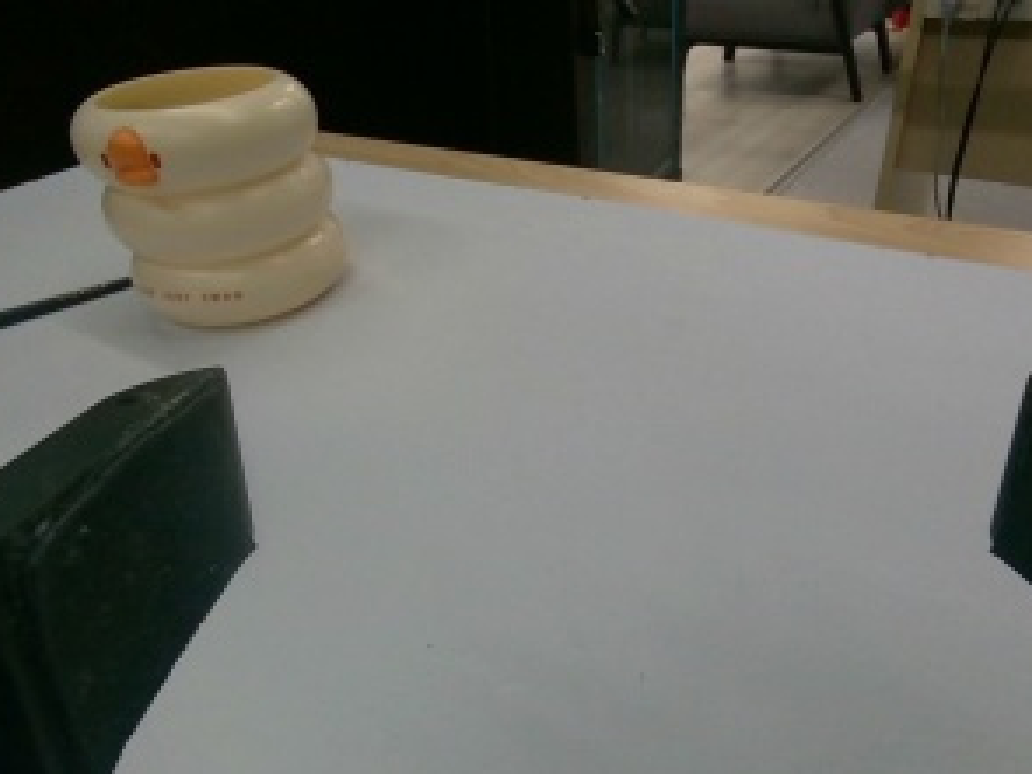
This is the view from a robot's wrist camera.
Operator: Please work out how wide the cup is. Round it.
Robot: Close to 4 inches.
